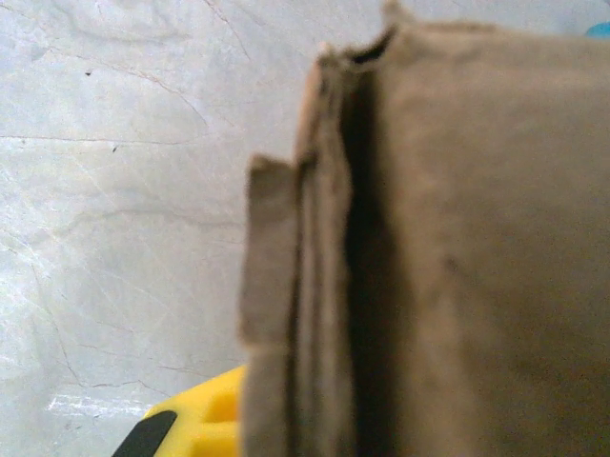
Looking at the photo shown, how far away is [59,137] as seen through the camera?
219 mm

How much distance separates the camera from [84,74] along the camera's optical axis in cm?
21.9

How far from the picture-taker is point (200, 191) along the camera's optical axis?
25.6 centimetres

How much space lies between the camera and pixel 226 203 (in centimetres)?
26.4

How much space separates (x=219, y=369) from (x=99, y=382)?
0.263 feet

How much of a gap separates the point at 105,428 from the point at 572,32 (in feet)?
1.79

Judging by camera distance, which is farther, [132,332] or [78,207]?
[132,332]

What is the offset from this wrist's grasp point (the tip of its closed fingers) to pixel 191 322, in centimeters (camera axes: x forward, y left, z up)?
(17.3, 7.8, -3.1)

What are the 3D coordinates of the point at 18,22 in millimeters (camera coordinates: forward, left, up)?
(204, 155, 114)

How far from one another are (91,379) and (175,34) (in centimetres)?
23.1

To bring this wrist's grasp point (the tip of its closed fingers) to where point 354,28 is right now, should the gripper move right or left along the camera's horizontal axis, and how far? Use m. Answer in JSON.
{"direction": "right", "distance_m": 0.041}

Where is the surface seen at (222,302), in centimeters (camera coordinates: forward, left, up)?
(27.3, 5.6, -5.3)

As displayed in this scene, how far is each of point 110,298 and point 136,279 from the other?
0.02m

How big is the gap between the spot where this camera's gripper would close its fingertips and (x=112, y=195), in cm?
19.3

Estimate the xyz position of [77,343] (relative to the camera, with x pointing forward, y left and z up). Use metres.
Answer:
(0.238, 0.143, -0.073)

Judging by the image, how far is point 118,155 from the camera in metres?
0.23

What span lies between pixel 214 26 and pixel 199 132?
70mm

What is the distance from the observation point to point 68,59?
0.21 m

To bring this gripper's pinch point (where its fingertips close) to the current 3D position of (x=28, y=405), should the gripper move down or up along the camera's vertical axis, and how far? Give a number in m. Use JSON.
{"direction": "down", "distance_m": 0.075}

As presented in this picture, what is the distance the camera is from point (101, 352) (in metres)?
0.24

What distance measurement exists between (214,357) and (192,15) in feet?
0.77

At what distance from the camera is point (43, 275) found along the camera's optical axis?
0.23 meters

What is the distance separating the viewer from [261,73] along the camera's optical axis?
10.26 inches

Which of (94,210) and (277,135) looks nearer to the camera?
(94,210)

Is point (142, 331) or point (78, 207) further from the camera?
point (142, 331)
